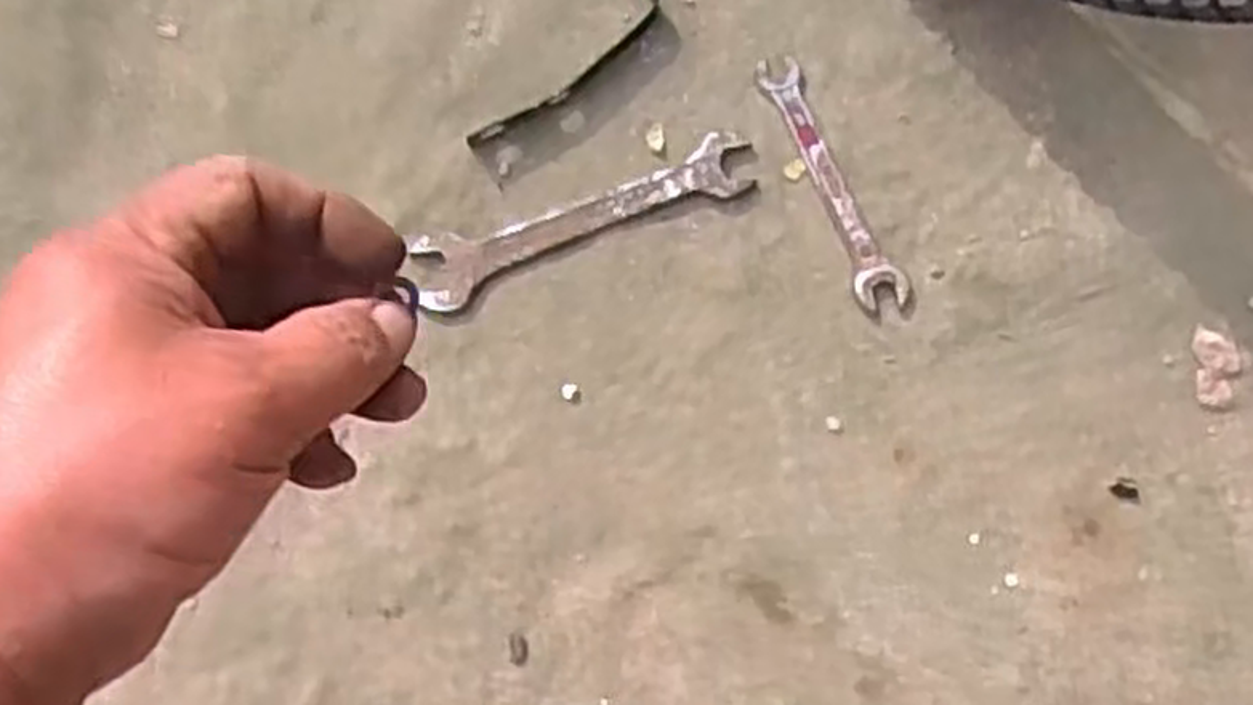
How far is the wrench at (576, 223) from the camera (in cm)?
53.1
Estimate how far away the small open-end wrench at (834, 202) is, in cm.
53.5
